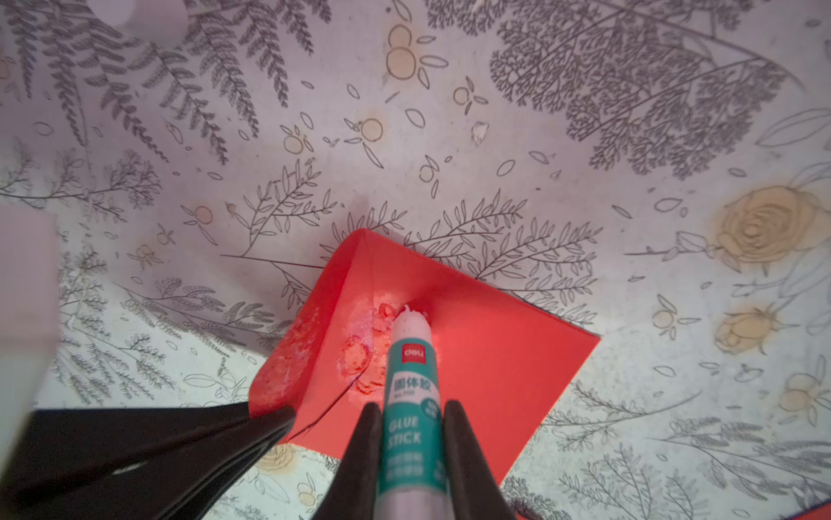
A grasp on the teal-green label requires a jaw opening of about 1.6 cm.
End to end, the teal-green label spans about 4.0 cm.
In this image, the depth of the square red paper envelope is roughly 13.0 cm.
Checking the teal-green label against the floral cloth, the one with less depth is the teal-green label.
